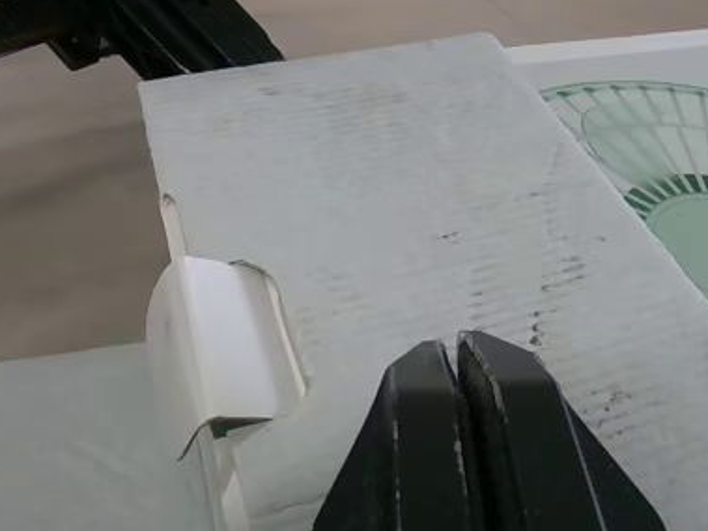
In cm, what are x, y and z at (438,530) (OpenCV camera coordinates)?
(0.7, 2.2, 6.0)

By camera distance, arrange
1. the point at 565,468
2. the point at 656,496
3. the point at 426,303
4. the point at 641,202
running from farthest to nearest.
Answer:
the point at 641,202 → the point at 426,303 → the point at 656,496 → the point at 565,468

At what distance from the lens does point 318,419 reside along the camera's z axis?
0.102 m

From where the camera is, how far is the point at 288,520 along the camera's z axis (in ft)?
0.297

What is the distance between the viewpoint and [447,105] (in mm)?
155

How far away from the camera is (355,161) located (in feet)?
0.461

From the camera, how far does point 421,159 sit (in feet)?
0.470

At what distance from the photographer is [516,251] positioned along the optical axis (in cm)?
13.0

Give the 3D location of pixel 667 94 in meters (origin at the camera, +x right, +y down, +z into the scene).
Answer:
(0.074, -0.040, 0.169)

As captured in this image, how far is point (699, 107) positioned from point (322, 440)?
0.401ft

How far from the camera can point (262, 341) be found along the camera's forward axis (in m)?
0.111

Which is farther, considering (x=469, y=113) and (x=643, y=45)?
(x=643, y=45)

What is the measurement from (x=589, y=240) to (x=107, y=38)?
14.7 centimetres

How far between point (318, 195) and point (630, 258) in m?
0.057

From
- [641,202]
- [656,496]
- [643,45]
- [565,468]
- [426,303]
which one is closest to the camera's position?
[565,468]

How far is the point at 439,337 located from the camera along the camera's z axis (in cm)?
11.2

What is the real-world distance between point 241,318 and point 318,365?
0.56 inches

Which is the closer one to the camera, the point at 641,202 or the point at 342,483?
the point at 342,483

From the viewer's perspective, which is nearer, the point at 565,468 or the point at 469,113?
the point at 565,468

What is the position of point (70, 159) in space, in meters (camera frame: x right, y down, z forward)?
(-0.099, -0.037, 0.263)

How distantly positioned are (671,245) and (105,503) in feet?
0.444

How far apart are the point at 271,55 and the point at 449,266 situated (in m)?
0.105

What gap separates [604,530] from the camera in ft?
0.203
